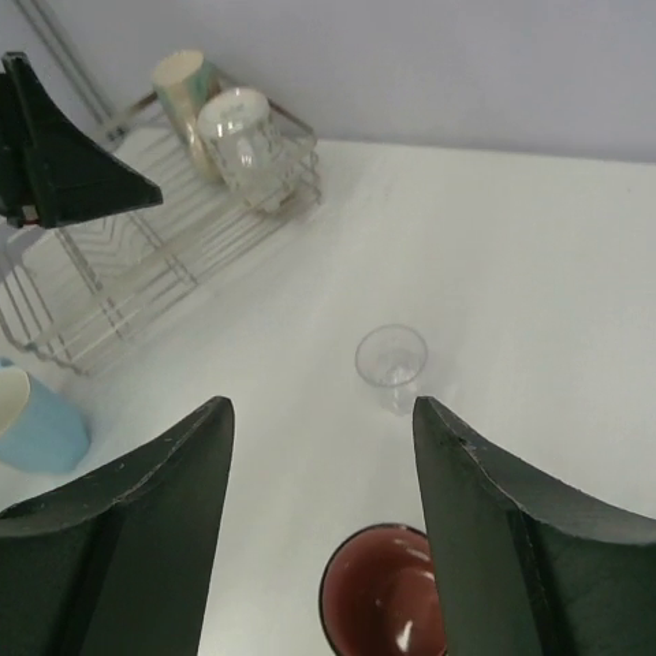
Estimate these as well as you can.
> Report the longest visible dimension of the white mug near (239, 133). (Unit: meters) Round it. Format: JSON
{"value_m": 0.15}
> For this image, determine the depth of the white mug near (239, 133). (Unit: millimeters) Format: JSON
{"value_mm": 601}
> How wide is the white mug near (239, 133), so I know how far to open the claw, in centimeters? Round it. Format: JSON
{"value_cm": 8}
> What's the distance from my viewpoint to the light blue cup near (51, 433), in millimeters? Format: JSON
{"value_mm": 517}
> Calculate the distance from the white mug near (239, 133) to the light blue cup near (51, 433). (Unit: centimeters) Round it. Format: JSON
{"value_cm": 37}
